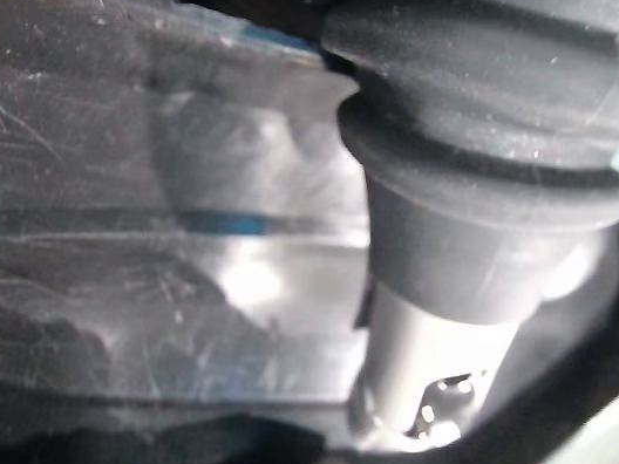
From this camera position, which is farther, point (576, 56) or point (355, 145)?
point (355, 145)

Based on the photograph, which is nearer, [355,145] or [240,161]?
[355,145]

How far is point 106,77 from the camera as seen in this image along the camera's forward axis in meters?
0.114

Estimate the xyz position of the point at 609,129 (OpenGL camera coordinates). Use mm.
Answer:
(57, 20, -68)

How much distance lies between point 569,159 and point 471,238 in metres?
0.027

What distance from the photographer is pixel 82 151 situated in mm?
143

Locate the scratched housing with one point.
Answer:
[127, 230]

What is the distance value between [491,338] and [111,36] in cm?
14.8

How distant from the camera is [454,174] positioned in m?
0.064

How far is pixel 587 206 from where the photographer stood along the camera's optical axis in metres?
0.065

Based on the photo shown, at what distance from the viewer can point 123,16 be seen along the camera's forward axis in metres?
0.082

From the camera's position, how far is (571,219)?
66mm

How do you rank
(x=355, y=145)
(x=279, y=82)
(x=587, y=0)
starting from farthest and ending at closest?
(x=279, y=82) > (x=355, y=145) > (x=587, y=0)

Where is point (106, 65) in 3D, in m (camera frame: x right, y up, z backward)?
(-0.064, 0.053, -0.109)

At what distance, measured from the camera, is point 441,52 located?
5.7 centimetres

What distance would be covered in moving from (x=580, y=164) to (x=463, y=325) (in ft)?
0.189

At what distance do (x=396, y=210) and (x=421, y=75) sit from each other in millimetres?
34

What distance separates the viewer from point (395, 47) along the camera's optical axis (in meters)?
0.061
